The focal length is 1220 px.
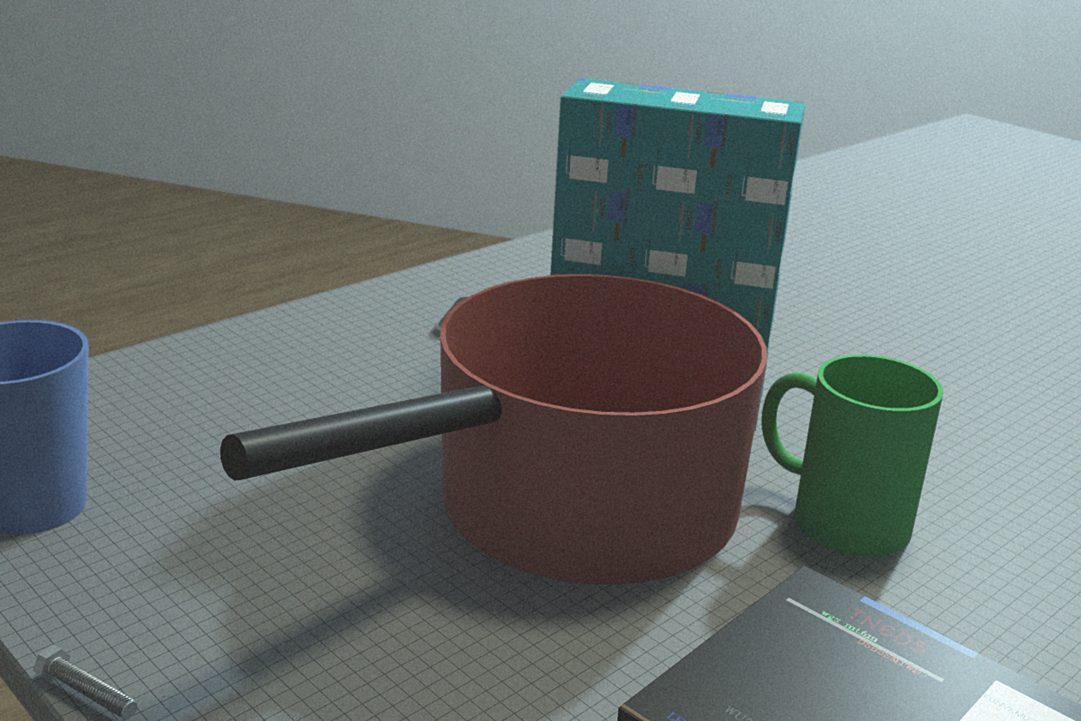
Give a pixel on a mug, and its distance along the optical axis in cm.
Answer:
[860, 451], 72.1 cm

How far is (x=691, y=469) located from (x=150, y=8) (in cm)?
318.8

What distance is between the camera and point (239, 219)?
342.5 cm

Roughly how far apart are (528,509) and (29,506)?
0.30 metres

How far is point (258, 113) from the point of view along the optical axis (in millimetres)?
3482

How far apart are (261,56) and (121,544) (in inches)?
114.00

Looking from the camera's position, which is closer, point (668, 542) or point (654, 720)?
point (654, 720)

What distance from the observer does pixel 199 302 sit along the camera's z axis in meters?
2.90

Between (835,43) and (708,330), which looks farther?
(835,43)

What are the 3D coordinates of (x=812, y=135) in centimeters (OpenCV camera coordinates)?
(67.4, -55.9, 301.8)

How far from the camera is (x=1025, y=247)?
1267 millimetres

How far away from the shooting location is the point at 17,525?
72.4cm

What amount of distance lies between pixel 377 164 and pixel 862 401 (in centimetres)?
279.0

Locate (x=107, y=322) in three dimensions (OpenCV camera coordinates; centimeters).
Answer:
(-98.8, -8.6, 277.7)

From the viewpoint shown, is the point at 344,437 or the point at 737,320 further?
the point at 737,320

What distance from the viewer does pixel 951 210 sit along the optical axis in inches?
53.72

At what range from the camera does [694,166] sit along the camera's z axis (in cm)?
81.2

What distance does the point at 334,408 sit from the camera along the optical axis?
88.6 centimetres
